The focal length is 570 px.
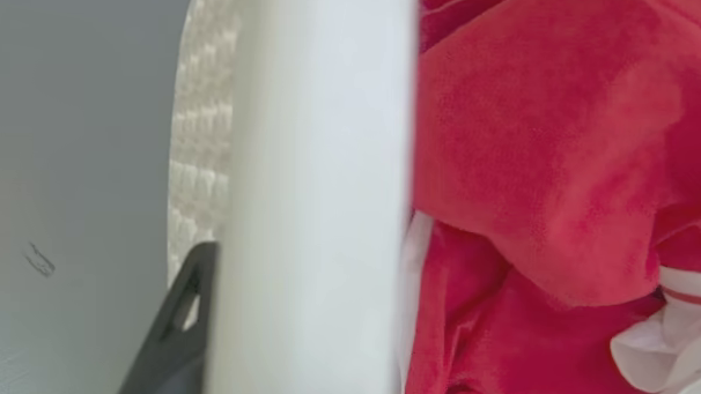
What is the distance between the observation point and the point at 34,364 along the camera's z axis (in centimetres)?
33.6

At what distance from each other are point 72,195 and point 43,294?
0.068 meters

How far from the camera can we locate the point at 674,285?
213mm

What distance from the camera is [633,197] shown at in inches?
7.45

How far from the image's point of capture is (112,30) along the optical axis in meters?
0.343

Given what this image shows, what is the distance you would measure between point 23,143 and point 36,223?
0.170 feet

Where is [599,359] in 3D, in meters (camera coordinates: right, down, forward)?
(0.089, 0.060, 0.224)

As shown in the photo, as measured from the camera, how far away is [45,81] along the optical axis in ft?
1.072

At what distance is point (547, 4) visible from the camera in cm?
17.6

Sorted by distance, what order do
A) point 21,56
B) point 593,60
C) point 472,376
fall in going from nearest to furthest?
point 593,60 < point 472,376 < point 21,56

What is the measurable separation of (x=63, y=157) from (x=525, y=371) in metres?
0.287

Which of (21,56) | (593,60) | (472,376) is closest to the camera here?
(593,60)

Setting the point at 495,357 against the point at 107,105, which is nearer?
the point at 495,357

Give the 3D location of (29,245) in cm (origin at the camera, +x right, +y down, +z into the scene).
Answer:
(-20.5, 3.0, 33.1)

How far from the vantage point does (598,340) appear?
0.222 metres

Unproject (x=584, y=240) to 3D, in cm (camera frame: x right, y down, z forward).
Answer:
(6.7, 1.3, 18.2)

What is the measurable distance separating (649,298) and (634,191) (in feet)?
0.185

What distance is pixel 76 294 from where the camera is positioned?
34.8 cm

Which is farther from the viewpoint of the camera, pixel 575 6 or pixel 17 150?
pixel 17 150

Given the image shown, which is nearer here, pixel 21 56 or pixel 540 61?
pixel 540 61

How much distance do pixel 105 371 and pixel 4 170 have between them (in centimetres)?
15.2

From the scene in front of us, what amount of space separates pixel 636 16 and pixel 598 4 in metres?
0.010

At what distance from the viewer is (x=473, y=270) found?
0.714 feet
